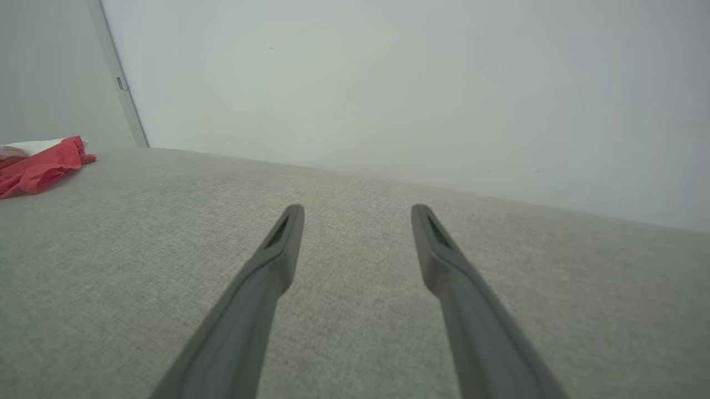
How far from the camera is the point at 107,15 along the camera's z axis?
692mm

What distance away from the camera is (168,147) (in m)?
0.801

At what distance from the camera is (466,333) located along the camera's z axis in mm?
62

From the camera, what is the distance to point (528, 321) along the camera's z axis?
130 millimetres

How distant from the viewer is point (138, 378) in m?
0.109

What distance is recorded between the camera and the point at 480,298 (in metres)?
0.067

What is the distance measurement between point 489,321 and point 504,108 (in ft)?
1.371

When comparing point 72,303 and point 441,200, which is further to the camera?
point 441,200

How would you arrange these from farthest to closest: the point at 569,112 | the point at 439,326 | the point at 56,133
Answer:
1. the point at 56,133
2. the point at 569,112
3. the point at 439,326

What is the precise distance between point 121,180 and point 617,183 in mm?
657

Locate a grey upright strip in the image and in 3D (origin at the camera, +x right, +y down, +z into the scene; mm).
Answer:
[120, 82], at (-673, -330, 746)

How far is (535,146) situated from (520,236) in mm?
268

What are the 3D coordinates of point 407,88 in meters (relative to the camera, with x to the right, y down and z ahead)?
(0.089, -0.180, 0.444)

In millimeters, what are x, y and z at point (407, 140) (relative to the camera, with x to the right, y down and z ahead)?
(95, -101, 478)

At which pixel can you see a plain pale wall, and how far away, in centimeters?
(388, 82), 45.3 centimeters

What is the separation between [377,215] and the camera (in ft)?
0.749

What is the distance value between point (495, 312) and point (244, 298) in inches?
2.49

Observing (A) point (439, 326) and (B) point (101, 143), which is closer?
(A) point (439, 326)

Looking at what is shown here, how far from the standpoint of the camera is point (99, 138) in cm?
72.1
